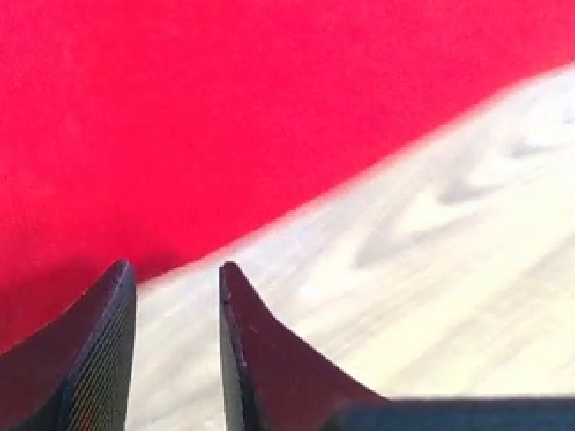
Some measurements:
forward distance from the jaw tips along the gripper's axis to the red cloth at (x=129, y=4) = 5 cm
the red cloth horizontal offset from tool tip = 1 cm left
